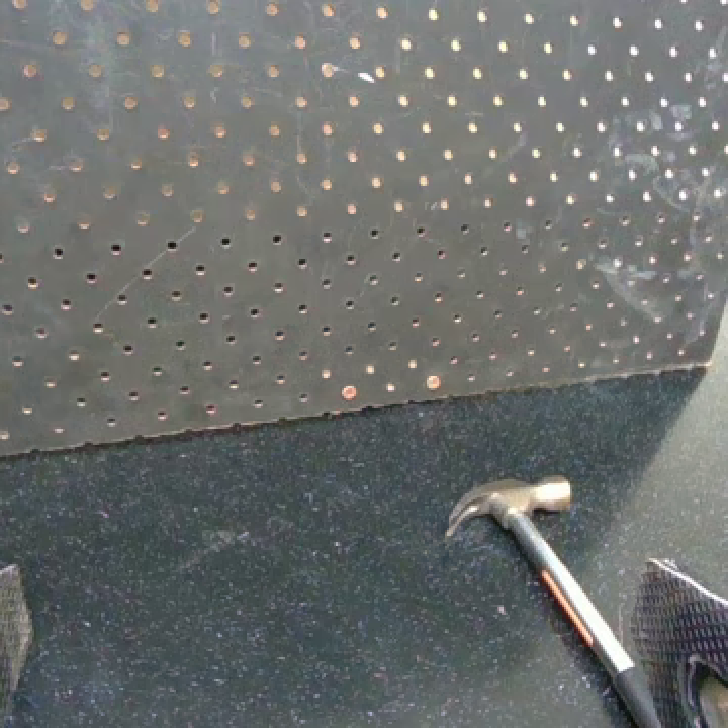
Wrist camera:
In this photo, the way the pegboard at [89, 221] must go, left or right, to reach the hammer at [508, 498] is right.
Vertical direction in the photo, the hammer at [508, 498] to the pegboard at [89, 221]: up.
